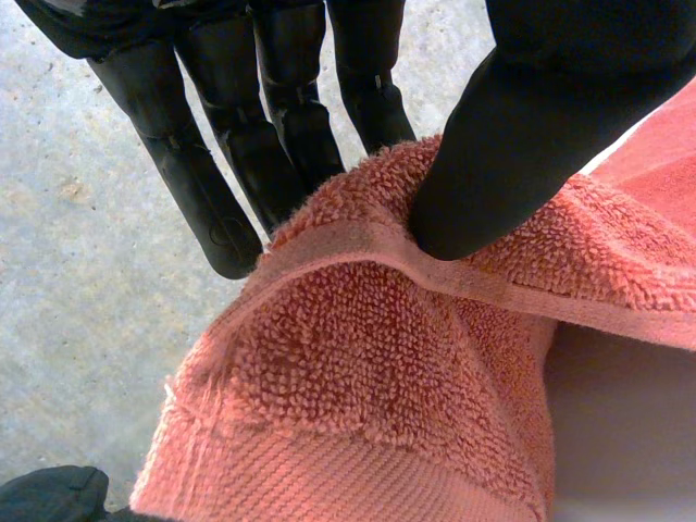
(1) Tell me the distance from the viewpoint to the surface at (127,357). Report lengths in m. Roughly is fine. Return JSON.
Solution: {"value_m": 0.58}
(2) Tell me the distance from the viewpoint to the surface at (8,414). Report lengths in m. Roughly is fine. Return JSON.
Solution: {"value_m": 0.54}
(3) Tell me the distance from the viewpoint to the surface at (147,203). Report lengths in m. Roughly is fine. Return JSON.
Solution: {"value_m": 0.59}
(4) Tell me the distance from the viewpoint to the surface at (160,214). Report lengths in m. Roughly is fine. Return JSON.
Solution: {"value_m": 0.59}
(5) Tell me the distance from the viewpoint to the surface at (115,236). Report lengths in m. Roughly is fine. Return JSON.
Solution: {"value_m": 0.57}
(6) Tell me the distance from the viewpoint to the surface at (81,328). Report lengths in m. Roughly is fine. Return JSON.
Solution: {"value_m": 0.56}
